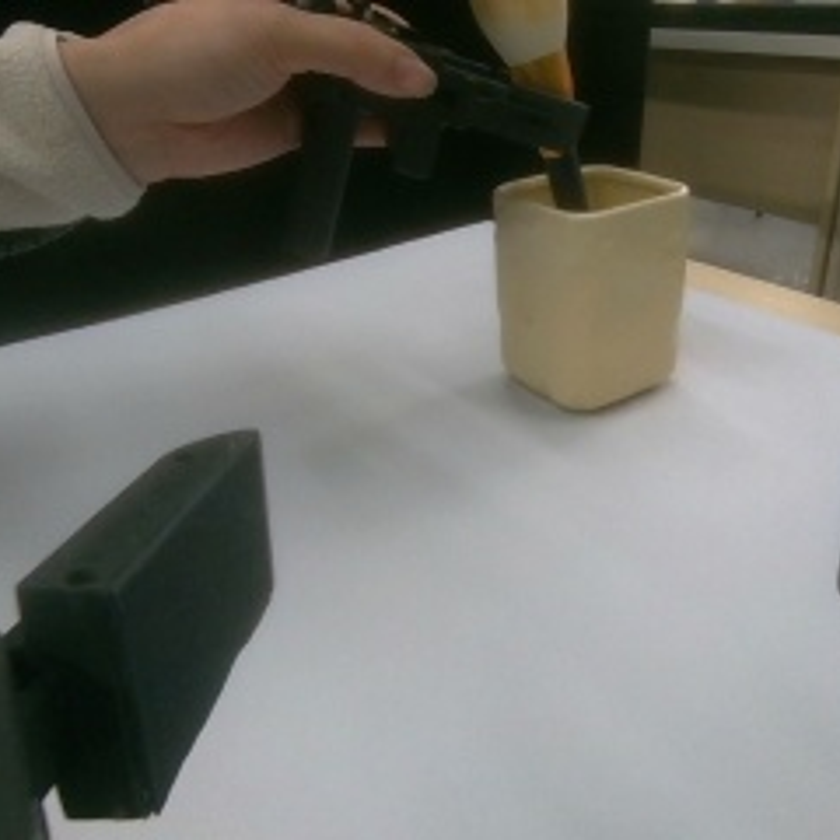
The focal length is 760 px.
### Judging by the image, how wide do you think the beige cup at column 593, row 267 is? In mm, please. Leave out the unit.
95

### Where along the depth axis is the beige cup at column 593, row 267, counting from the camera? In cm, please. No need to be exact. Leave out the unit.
36

